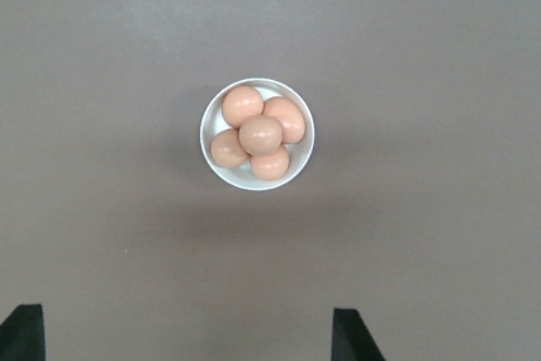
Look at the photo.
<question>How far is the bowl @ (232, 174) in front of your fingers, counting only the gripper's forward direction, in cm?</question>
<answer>Around 37.3 centimetres</answer>
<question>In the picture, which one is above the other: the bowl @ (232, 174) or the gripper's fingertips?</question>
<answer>The bowl @ (232, 174)</answer>
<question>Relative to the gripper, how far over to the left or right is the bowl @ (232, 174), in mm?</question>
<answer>23 millimetres right</answer>
